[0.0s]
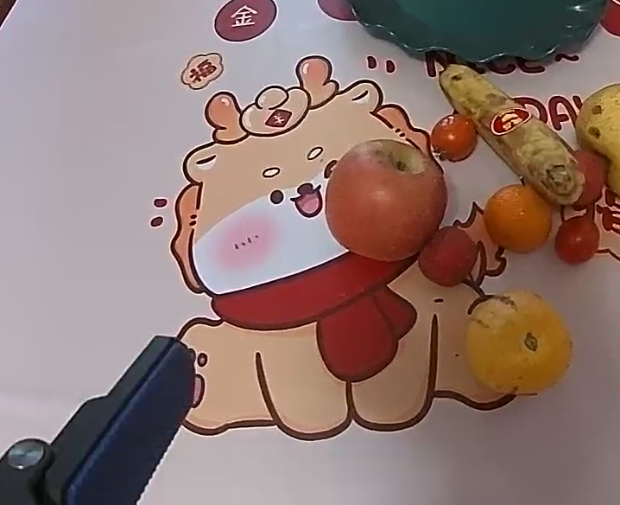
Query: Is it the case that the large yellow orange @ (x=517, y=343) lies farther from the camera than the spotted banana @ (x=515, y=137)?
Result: no
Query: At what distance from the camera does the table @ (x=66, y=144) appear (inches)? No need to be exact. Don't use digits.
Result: fifteen inches
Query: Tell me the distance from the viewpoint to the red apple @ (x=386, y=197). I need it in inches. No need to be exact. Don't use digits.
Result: eleven inches
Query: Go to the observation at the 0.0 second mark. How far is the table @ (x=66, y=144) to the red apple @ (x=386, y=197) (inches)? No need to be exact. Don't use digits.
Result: eleven inches
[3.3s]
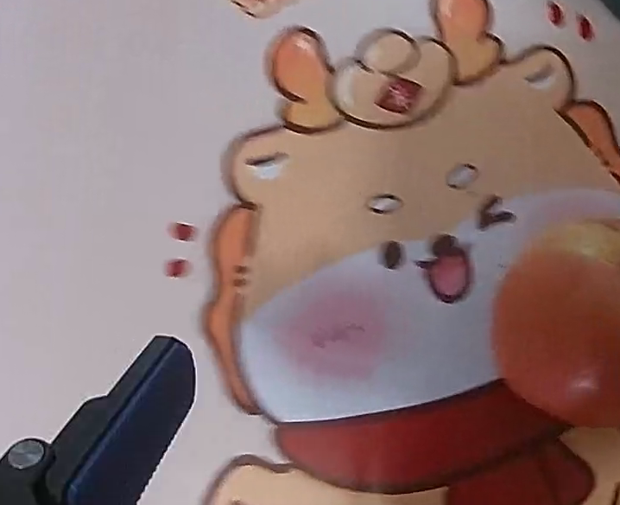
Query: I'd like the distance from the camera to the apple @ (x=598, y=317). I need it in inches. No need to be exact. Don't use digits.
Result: five inches
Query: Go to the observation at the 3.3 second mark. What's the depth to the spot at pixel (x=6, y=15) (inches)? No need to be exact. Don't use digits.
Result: ten inches
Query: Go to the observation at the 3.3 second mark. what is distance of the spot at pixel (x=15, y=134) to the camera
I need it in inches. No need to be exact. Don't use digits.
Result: nine inches
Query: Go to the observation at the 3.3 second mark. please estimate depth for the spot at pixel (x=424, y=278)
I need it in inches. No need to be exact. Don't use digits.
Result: seven inches
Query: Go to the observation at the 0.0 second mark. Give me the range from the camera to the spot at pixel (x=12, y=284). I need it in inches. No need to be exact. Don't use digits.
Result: fourteen inches
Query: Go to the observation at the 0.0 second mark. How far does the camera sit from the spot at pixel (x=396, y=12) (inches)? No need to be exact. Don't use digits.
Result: fifteen inches
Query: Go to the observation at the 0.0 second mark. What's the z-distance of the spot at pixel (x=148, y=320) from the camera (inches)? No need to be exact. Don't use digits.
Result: twelve inches
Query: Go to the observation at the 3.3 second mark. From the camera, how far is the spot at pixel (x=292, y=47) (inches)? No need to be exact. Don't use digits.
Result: nine inches
